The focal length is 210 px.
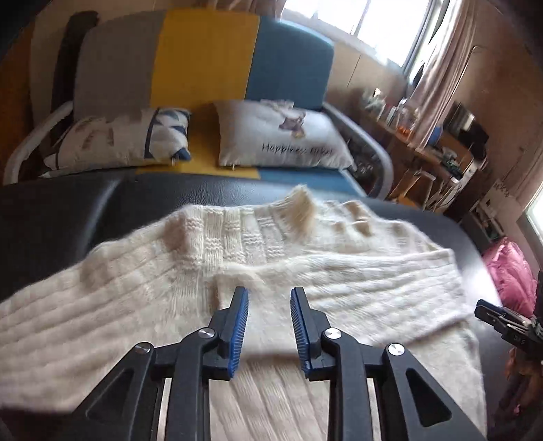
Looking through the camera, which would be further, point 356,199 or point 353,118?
point 353,118

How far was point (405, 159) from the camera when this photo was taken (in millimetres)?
1130

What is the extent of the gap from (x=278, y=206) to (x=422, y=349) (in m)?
0.241

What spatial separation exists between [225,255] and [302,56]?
925mm

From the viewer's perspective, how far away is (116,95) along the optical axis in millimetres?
552

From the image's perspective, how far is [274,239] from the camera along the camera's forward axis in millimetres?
219

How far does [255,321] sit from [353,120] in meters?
1.472

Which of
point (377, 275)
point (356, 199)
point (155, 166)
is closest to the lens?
point (377, 275)

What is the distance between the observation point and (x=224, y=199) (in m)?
0.264

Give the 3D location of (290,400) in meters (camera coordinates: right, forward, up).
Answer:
(0.015, 0.115, -0.131)

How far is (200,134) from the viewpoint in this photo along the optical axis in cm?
74.4

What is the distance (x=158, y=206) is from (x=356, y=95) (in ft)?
4.631

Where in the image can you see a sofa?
[204, 56]

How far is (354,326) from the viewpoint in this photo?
0.163 meters

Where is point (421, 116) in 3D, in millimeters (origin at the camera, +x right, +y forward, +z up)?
(1111, 1160, 797)

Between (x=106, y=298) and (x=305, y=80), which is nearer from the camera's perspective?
(x=106, y=298)

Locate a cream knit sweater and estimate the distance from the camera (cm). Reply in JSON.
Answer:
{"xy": [308, 257], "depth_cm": 20.8}

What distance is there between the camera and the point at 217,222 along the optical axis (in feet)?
0.682

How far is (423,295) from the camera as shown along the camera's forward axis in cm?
21.4
